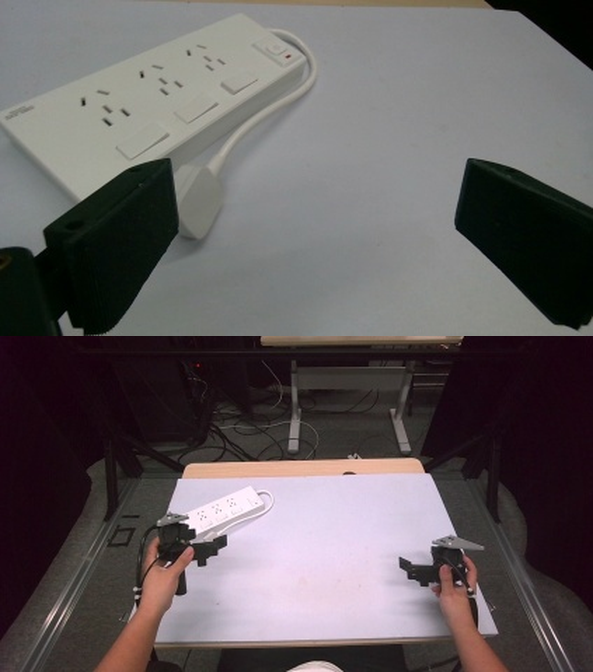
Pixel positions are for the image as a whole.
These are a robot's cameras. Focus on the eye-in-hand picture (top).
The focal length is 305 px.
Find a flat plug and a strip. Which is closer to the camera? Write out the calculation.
Flat plug: pixel (203, 200), depth ≈ 17.8 cm
Strip: pixel (153, 98), depth ≈ 20.9 cm
Depths: 17.8 < 20.9
Closer to the camera: flat plug
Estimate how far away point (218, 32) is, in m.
0.267
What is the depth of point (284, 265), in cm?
19.2
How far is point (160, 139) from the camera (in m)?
0.192
